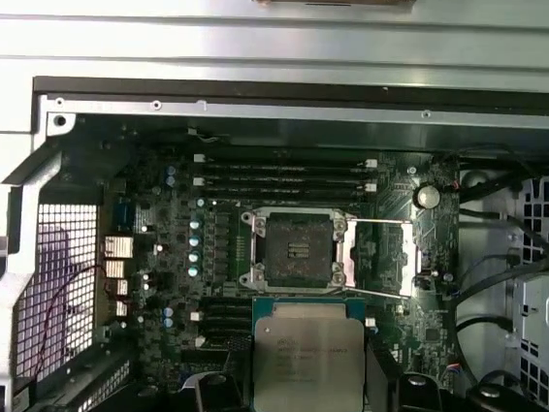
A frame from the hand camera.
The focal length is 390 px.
* **excess range of the spot at column 143, row 231 relative to the spot at column 520, row 305:** 8.3 cm.
* **sensor-to-spot at column 353, row 154 distance:** 33.9 cm.
* **the spot at column 255, row 58 z distance from camera:** 36.7 cm.
* **the spot at column 53, row 113 observed depth:** 19.9 cm.
* **the spot at column 63, row 19 distance from viewpoint:** 37.1 cm.
* **the spot at column 201, row 46 camera distance:** 36.8 cm.
